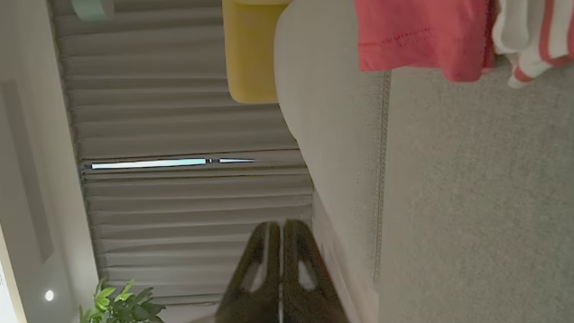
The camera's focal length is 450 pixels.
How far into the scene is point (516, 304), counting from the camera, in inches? 7.4 in.
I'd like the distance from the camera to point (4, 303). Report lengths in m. 3.098 m.
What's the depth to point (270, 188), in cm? 391.3 cm.
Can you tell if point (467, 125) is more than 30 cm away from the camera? Nope.
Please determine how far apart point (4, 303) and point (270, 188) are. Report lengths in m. 2.228 m.
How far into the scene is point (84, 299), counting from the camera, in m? 4.072 m.
